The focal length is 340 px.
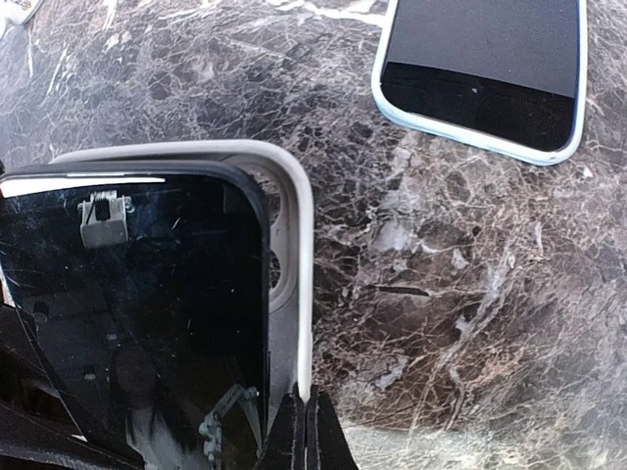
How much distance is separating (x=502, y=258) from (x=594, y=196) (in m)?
0.044

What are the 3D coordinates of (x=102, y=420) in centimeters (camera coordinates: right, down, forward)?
(-7.7, 7.0, 9.8)

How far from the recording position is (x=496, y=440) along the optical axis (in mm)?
98

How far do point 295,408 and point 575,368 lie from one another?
103 millimetres

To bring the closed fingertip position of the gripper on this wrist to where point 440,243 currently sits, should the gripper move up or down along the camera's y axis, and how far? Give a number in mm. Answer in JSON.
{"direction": "up", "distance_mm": 49}

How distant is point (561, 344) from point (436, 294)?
0.175ft

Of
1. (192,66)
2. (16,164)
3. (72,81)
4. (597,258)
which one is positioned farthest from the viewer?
(16,164)

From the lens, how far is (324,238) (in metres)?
0.120

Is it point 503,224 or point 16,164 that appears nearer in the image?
point 503,224

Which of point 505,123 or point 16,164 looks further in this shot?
point 16,164

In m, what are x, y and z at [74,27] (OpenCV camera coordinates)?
(-0.178, -0.161, 0.183)

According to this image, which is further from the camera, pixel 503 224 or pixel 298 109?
pixel 298 109

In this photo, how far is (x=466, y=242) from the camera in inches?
4.12

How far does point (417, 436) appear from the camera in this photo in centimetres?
10.8

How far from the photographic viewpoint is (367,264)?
0.116 m

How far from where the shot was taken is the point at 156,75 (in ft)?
0.489

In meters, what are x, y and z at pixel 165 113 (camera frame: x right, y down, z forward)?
(-0.067, -0.059, 0.146)

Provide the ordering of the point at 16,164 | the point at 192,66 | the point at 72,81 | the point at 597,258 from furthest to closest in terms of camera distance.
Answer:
the point at 16,164, the point at 72,81, the point at 192,66, the point at 597,258

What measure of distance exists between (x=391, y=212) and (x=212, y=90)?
0.094m

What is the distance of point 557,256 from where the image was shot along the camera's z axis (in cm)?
9.4

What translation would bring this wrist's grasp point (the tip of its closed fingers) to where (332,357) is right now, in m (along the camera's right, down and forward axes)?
(0.010, -0.007, 0.026)

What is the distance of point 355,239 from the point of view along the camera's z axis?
0.117 m

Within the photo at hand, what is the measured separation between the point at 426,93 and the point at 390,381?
101mm

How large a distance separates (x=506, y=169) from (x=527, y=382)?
77mm

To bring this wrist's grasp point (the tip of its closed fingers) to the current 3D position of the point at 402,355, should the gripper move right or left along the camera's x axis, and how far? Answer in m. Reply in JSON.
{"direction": "right", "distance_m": 0.034}

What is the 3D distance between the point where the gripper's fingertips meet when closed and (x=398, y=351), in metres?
0.039

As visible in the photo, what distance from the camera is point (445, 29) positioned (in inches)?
3.73
